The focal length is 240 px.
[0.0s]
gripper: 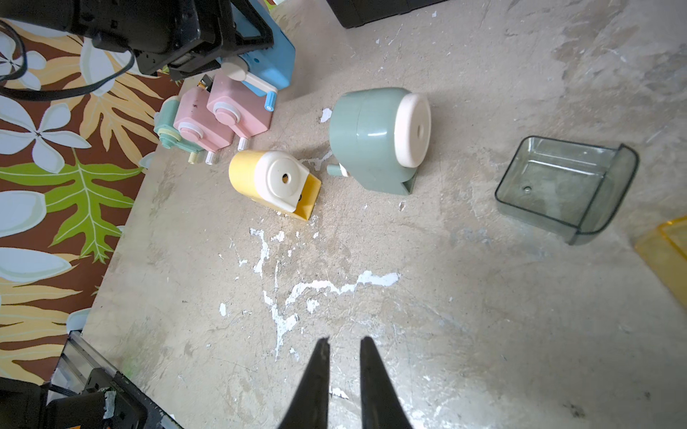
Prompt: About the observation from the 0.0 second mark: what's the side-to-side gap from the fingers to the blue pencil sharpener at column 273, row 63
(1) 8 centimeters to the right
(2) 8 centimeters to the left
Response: 2

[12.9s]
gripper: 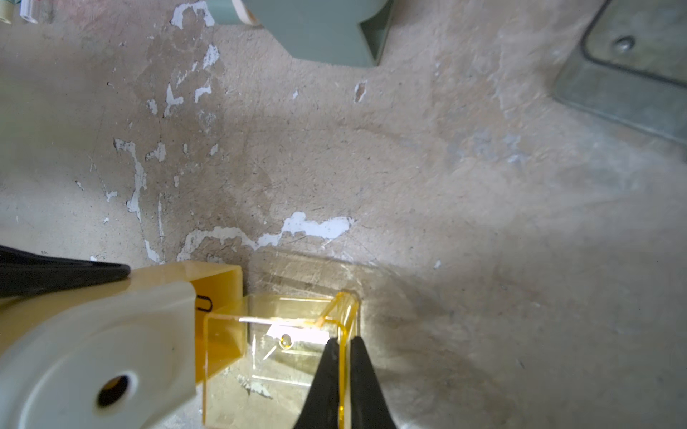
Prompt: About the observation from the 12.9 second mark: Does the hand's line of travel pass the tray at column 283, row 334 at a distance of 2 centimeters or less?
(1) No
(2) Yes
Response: 1

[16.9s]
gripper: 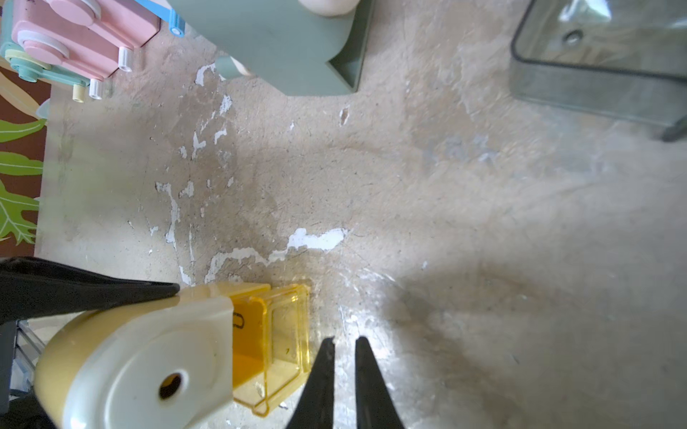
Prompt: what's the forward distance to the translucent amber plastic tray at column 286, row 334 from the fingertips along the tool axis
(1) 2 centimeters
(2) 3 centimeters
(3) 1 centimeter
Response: 2

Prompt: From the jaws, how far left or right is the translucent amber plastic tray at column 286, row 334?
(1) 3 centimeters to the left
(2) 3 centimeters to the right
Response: 1

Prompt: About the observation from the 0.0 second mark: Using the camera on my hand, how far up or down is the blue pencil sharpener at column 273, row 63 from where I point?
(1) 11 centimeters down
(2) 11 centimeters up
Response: 2

